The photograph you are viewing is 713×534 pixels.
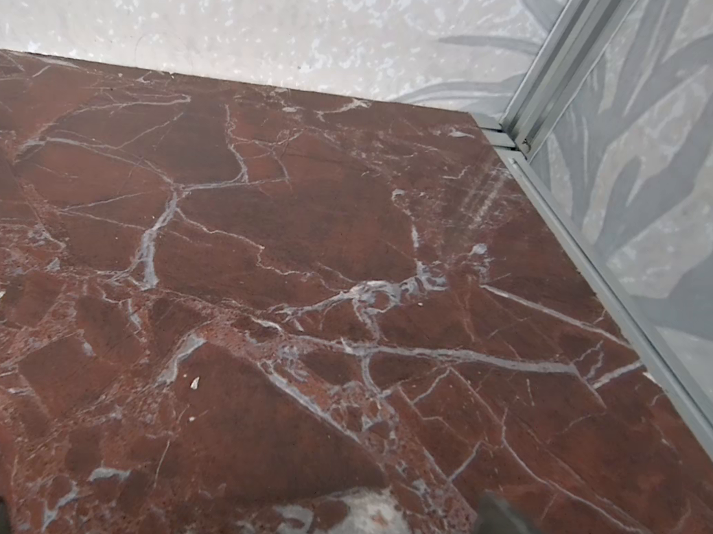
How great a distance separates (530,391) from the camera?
0.264 m

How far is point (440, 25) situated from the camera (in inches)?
17.68

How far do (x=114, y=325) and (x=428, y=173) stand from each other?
259 millimetres

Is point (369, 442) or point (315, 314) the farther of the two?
point (315, 314)

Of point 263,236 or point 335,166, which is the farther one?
point 335,166

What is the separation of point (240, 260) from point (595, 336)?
20.9 cm

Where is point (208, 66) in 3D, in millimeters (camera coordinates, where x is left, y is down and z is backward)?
(140, -177, -412)

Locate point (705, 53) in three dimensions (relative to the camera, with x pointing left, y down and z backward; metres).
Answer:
(-0.235, -0.141, -0.394)

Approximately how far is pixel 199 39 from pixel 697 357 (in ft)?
1.455

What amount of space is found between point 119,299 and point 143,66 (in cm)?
27.8

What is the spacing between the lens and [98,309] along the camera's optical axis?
0.202 metres

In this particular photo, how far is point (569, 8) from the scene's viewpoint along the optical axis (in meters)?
0.461

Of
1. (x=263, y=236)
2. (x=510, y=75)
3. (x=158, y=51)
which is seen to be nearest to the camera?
(x=263, y=236)

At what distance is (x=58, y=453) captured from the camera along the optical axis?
0.515 ft

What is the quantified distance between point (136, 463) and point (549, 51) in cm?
48.0

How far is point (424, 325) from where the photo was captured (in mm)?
270

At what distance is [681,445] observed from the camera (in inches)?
10.84

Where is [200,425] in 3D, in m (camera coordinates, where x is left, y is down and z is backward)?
(0.066, 0.062, -0.186)

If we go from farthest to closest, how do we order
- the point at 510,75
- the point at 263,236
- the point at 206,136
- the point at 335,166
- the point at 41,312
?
the point at 510,75 → the point at 335,166 → the point at 206,136 → the point at 263,236 → the point at 41,312

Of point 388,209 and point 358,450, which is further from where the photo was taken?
point 388,209

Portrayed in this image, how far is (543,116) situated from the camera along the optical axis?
0.508m

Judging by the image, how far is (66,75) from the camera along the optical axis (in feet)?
1.036

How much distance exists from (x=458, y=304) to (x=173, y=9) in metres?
0.323
